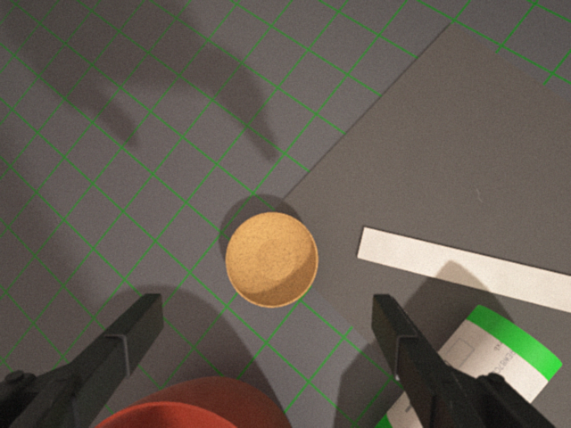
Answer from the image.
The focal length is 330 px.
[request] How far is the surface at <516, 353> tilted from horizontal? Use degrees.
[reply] 12
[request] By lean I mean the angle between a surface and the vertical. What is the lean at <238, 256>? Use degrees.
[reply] 50
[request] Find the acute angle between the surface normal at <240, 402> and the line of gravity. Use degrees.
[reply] 84
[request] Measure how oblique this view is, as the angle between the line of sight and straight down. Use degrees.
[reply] 13
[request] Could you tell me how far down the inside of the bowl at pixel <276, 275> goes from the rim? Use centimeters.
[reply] 2.0
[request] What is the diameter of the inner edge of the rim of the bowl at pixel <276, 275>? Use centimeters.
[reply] 8.0
